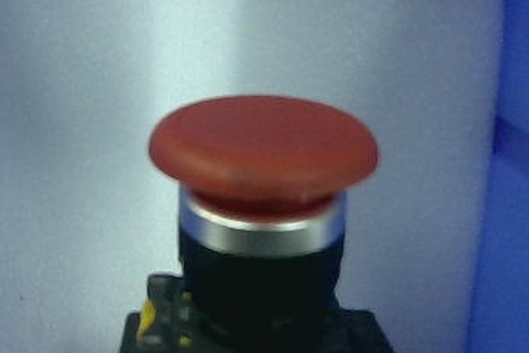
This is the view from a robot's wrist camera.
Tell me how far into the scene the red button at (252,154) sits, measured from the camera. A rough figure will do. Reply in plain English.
From the lens, the red button at (252,154) is about 12 centimetres away.
